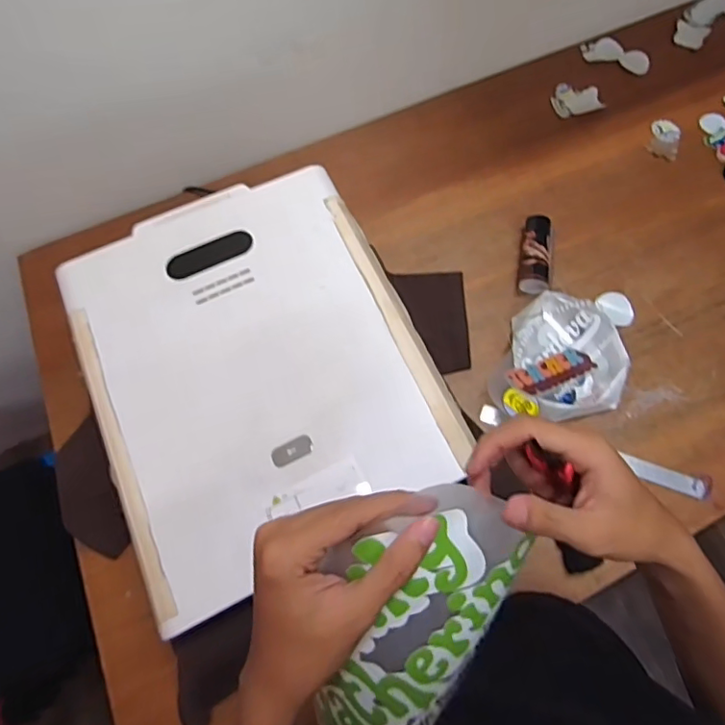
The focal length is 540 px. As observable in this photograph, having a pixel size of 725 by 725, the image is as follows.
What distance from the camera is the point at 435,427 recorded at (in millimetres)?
673

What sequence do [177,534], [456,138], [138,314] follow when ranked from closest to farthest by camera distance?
1. [177,534]
2. [138,314]
3. [456,138]

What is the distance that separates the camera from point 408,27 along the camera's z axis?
0.96m

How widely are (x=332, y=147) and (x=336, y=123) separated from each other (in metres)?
0.07

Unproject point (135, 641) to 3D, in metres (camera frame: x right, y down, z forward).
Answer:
(-0.298, 0.367, 0.799)

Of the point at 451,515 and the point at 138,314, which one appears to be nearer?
the point at 451,515

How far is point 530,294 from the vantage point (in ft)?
2.93

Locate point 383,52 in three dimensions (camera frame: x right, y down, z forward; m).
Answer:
(0.042, -0.602, 0.995)

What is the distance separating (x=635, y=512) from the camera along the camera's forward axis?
319 mm

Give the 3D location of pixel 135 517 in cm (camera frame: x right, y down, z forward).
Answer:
(-25.7, 17.4, 67.3)

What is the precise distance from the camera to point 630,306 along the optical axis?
0.87 meters

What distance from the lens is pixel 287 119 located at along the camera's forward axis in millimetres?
1088

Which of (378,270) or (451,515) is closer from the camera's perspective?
(451,515)

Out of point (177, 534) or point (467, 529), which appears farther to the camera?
point (177, 534)

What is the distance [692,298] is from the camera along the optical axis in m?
0.87

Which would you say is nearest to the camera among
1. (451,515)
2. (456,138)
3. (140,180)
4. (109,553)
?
(451,515)

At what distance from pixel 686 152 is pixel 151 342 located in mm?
997

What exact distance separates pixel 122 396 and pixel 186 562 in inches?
8.49

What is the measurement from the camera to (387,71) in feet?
3.36

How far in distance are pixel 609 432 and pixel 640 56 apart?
0.81 m

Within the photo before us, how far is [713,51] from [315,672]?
1.36m

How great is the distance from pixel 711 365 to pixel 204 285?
79.2 cm

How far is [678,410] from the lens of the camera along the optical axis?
0.82m
